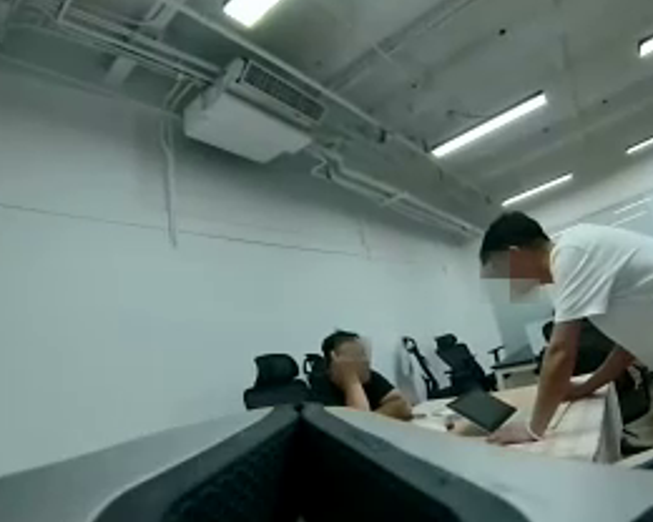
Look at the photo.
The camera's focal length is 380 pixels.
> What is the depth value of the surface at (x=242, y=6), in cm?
The depth is 153.2 centimetres.
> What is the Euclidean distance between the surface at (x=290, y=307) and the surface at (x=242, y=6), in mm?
Roughly 2205 millimetres.
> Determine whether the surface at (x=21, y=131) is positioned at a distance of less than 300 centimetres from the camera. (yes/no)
Yes.
